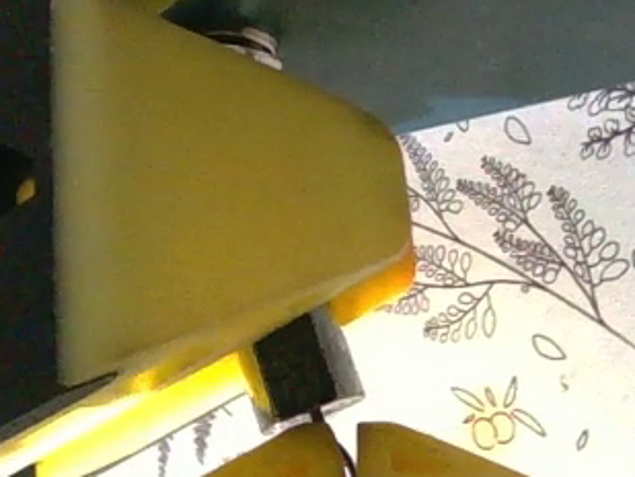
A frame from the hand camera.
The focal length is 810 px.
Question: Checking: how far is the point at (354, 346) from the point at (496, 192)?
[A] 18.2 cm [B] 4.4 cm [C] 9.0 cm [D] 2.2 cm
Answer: B

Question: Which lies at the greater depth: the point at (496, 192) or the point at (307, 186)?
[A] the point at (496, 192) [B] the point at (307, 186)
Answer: A

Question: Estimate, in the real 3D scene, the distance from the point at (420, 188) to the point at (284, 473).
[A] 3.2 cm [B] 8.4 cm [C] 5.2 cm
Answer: B

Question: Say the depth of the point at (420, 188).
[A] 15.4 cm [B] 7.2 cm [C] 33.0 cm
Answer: A

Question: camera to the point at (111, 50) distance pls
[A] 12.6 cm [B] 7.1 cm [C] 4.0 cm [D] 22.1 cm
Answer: B

